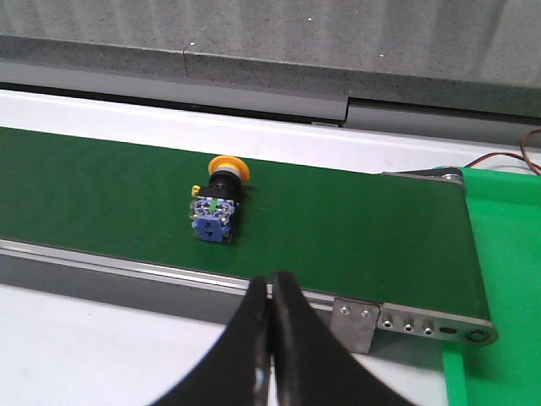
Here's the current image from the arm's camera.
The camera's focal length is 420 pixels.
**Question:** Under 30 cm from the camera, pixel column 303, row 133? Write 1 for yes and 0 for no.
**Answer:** 0

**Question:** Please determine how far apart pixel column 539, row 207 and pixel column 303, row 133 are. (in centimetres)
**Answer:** roughly 29.5 cm

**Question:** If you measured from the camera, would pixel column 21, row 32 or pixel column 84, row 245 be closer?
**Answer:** Pixel column 84, row 245.

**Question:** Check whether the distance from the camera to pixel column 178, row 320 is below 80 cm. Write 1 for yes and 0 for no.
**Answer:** 1

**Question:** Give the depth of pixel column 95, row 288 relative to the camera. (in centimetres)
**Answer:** Depth: 36.9 cm.

